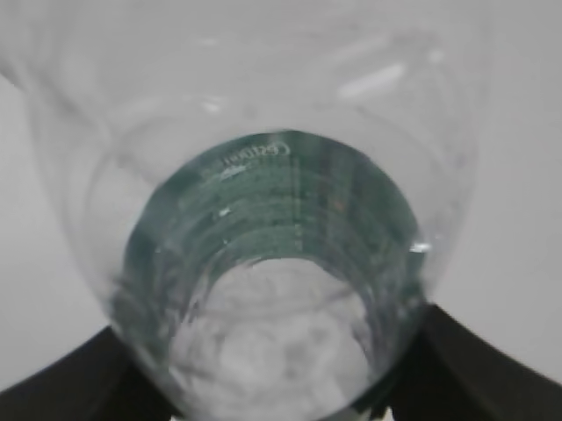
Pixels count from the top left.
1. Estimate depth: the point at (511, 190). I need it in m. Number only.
0.365
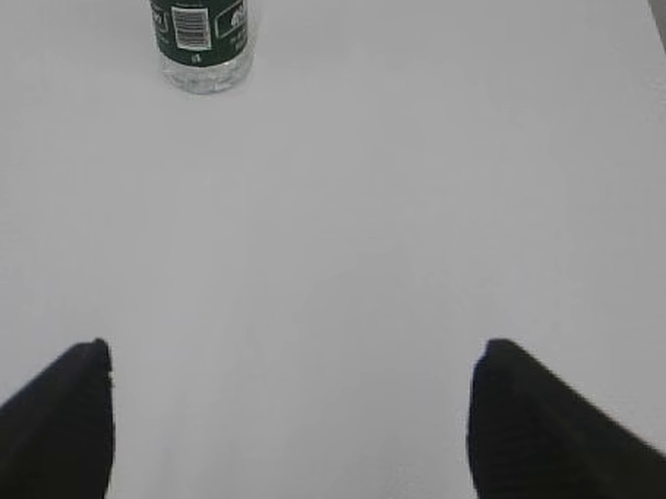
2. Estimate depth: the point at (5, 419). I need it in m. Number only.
0.089
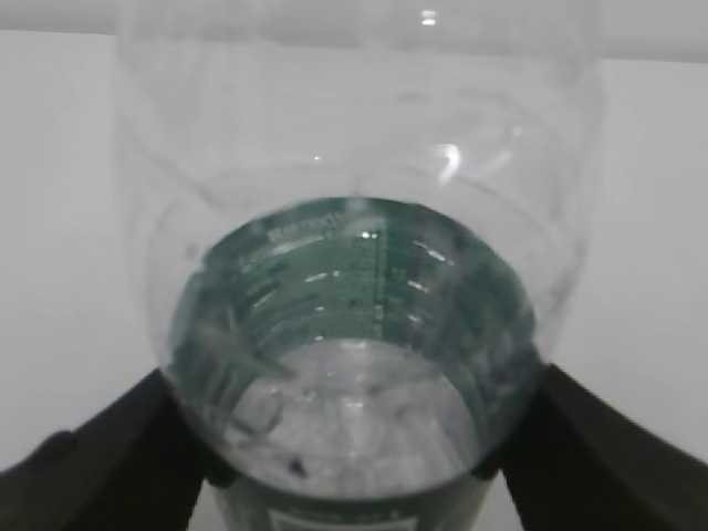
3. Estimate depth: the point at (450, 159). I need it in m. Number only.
0.266
